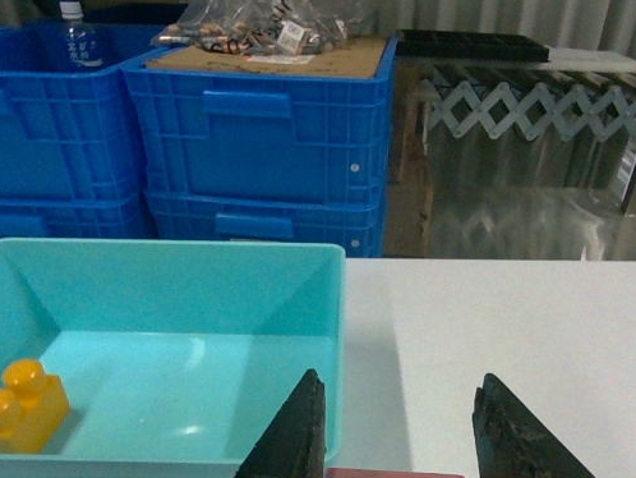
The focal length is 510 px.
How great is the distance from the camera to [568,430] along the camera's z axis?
1.291 feet

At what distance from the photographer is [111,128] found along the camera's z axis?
0.641m

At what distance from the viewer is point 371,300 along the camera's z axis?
553 mm

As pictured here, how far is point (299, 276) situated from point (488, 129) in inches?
47.58

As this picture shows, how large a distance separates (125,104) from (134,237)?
0.561 ft

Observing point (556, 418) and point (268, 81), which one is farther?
point (268, 81)

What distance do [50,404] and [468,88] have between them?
1352 millimetres

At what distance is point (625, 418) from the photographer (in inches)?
15.98

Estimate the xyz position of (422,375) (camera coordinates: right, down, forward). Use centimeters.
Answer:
(9.2, 12.2, 44.7)

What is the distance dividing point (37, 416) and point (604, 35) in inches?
89.30

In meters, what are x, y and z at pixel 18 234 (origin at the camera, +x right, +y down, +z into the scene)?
(-0.381, -0.004, 0.678)

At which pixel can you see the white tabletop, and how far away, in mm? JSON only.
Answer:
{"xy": [572, 341], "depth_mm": 493}

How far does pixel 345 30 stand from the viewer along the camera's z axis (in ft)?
2.805

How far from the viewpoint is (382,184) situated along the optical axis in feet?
2.464

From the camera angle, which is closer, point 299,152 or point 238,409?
point 238,409

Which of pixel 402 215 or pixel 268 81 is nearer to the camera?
pixel 268 81

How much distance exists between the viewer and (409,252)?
112.7 centimetres

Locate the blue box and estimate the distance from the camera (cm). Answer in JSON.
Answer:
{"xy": [139, 341], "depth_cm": 48.6}

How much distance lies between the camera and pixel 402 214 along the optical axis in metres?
1.087
